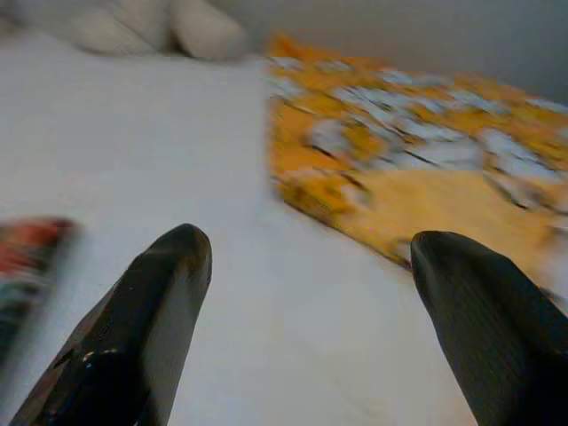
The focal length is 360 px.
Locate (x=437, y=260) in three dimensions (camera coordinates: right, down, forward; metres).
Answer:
(0.038, 0.012, 0.089)

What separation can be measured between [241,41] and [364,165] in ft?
2.225

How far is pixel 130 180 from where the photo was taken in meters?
0.439

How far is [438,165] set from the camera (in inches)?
20.19

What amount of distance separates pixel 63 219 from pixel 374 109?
58.9cm

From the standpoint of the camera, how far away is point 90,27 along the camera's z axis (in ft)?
3.041

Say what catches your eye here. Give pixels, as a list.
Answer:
- blanket [426, 168]

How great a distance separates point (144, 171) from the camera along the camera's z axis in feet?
1.506

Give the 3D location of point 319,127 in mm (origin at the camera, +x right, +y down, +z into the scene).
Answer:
(59, -138, 601)

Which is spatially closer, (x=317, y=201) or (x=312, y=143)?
(x=317, y=201)

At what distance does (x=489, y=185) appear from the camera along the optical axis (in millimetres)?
396

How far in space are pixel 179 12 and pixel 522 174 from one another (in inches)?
34.69

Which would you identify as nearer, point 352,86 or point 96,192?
point 96,192

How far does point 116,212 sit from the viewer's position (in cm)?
37.9

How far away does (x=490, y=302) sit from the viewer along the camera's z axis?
2.66 inches

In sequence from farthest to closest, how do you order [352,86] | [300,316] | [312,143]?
1. [352,86]
2. [312,143]
3. [300,316]

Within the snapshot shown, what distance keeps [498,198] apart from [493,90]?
729 millimetres

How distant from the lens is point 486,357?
69 mm
